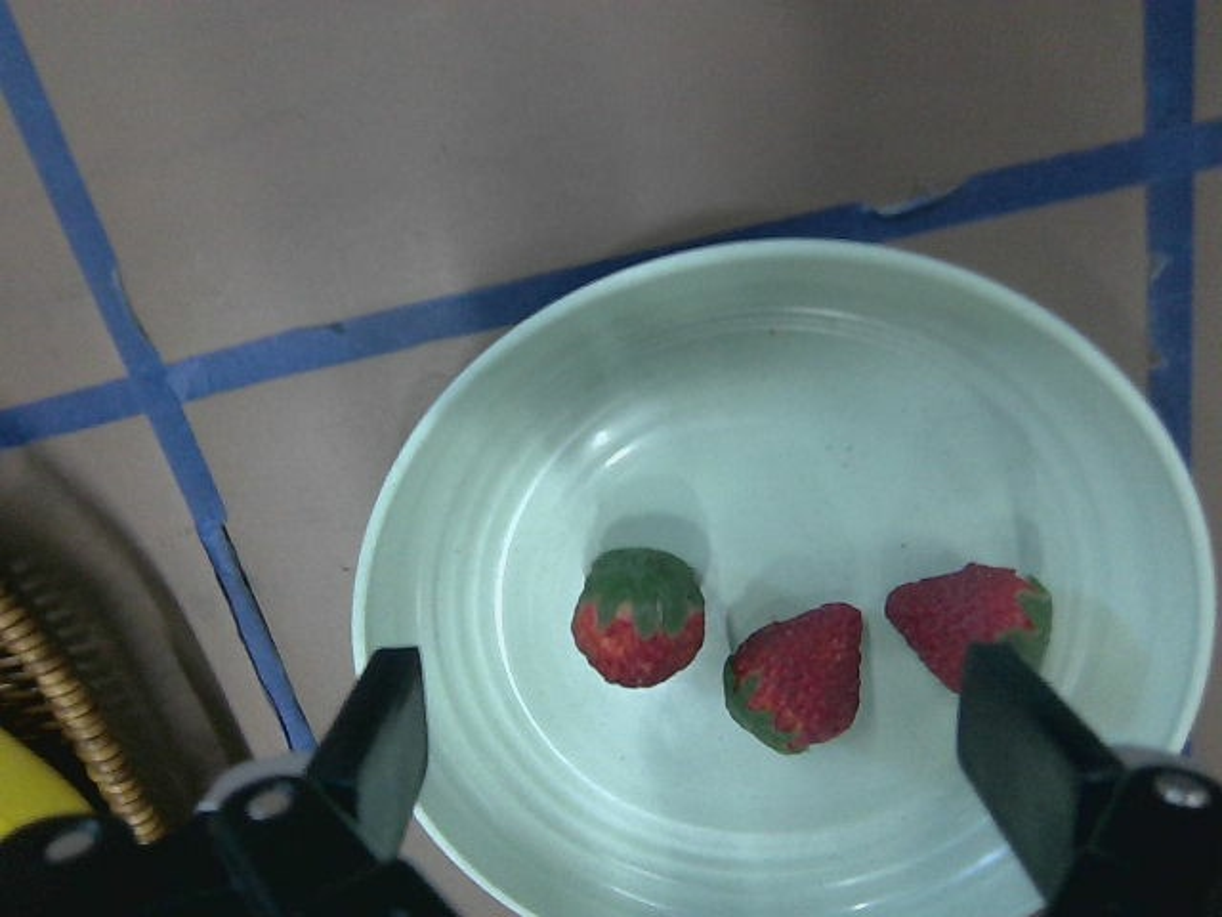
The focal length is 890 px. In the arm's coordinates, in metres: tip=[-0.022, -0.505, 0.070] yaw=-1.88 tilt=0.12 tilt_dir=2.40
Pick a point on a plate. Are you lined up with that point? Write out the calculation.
Plate: at (833, 421)
Where the gripper would land: (691, 538)
Offset right in the picture ≈ 0.032 m
Offset up in the picture ≈ 0.030 m
Picture right, in the arm's axes = (cos(yaw), sin(yaw)) = (cos(-1.88), sin(-1.88)) = (-0.304, -0.953)
Picture up, in the arm's axes = (-sin(yaw), cos(yaw)) = (0.953, -0.304)
Move = offset right × picture right + offset up × picture up = 0.032 × (-0.304, -0.953) + 0.030 × (0.953, -0.304) = (0.019, -0.040) m
New position = tip + move = (-0.022, -0.505) + (0.019, -0.040) = (-0.003, -0.545) m
Distance to move = √(0.019² + (-0.040)²) = 0.044 m
Lined up (within 0.02 m)? 0.044 ≥ 0.02, so no
